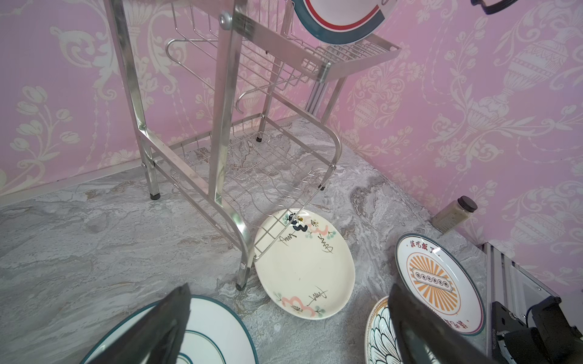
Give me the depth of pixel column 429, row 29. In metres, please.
0.556 metres
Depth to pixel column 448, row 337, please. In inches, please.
2.5 inches
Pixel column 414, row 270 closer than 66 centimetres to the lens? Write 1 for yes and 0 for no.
1
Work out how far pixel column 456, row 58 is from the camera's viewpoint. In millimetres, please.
541 millimetres
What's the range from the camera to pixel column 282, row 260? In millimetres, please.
390 millimetres
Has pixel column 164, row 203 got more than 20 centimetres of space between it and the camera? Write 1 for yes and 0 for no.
1
